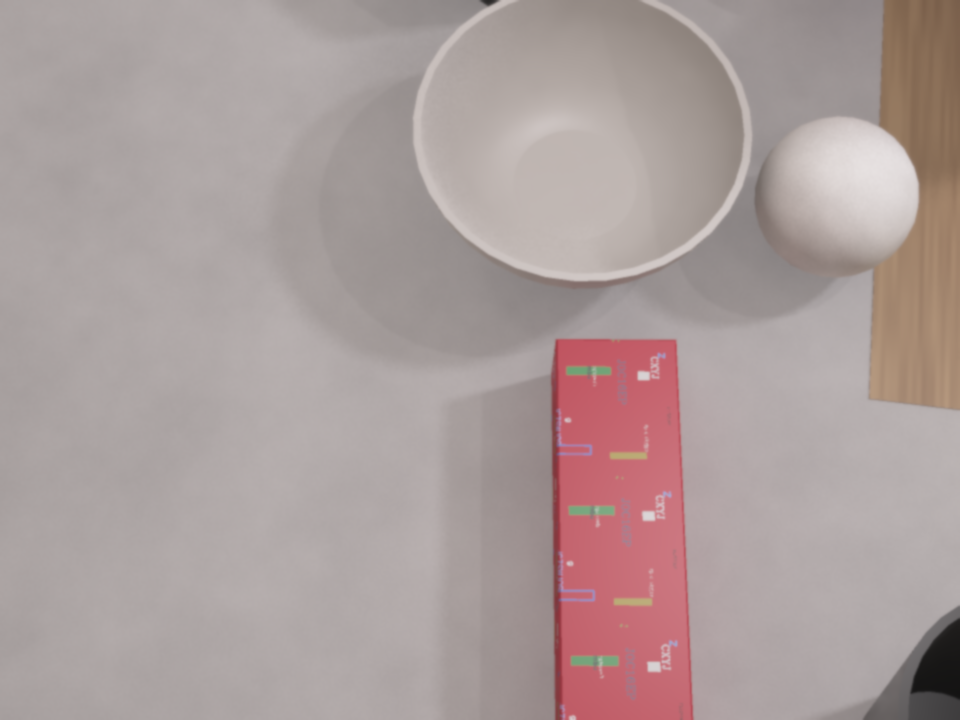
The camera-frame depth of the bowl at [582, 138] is 24 in.
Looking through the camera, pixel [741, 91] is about 23 in away.
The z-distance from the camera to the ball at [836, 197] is 22 in.
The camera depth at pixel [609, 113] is 24 in.
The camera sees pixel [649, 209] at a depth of 24 in.
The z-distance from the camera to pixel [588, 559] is 20 in.
